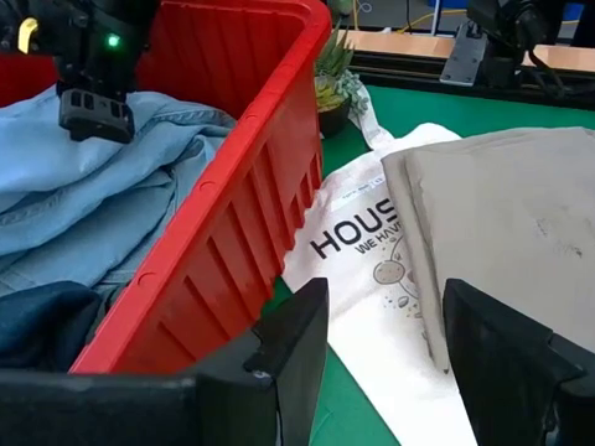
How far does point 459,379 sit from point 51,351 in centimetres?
33.5

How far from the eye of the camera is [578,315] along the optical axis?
1.052 feet

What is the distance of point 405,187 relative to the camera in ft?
1.41

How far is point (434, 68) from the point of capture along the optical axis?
62.7 centimetres

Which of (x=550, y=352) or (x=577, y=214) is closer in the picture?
(x=550, y=352)

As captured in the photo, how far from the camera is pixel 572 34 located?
131.6 centimetres

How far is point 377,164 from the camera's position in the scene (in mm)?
511

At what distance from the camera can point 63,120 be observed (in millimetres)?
330

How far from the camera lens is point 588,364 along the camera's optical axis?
57mm

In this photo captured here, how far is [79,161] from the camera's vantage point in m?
0.38

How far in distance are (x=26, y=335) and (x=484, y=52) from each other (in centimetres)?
68.9

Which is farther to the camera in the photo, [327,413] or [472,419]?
[327,413]

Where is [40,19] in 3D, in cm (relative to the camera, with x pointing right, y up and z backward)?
(-20.1, 16.0, -33.7)

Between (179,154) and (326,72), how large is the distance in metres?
0.23

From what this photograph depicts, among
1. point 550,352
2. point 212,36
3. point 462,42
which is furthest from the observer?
point 462,42

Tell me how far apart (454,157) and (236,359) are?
0.43m

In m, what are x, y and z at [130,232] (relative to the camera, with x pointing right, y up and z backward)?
(-0.166, -0.009, -0.421)

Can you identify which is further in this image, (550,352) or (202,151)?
(202,151)

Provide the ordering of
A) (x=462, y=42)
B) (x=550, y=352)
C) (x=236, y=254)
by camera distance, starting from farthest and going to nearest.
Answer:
(x=462, y=42) → (x=236, y=254) → (x=550, y=352)

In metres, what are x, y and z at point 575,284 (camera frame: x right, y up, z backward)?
(0.249, -0.055, -0.333)

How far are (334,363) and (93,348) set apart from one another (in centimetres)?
23.3

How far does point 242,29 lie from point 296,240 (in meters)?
0.23

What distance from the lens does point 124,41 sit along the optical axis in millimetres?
359
